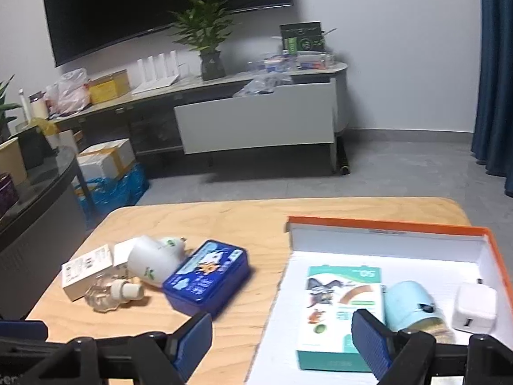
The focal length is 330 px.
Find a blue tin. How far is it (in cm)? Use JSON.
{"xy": [202, 286], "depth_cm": 31.1}
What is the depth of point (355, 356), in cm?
23.5
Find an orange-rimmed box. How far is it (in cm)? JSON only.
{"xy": [443, 258], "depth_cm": 33.6}
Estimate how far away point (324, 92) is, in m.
1.060
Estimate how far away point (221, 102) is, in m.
1.113
